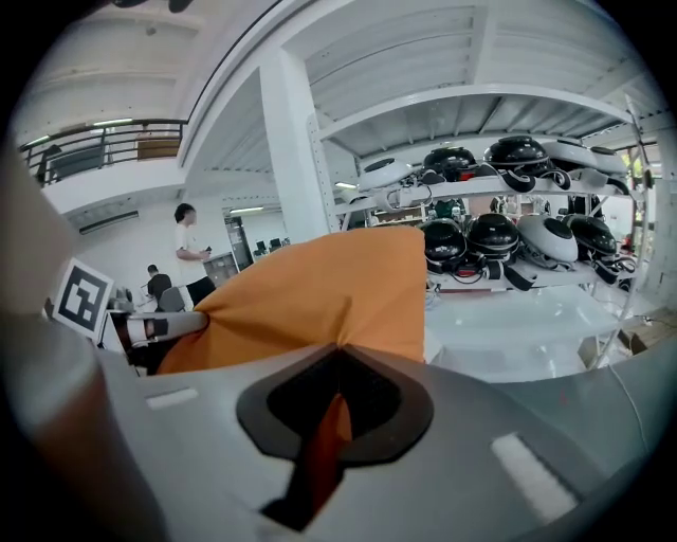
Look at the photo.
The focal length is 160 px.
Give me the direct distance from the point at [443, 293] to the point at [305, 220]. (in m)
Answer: 1.242
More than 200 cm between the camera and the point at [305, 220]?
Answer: No
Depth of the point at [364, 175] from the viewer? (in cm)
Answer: 76.6
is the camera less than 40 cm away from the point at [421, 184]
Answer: No
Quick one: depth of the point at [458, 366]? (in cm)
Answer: 59.5
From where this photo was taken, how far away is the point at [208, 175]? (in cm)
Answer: 226.3
